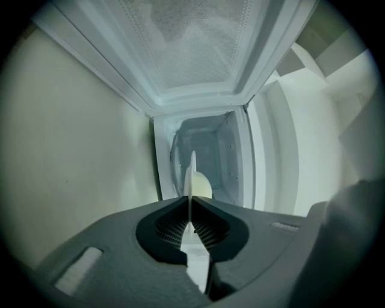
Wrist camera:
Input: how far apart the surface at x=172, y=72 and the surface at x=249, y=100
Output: 17.0 centimeters
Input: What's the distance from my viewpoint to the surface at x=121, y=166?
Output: 12.7 centimeters
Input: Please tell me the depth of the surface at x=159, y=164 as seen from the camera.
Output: 21.2 centimeters
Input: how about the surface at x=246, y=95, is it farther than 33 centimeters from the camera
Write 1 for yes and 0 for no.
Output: 0
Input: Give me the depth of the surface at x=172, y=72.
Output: 10.7 centimeters
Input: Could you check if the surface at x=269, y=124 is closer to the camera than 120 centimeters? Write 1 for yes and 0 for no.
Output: 1
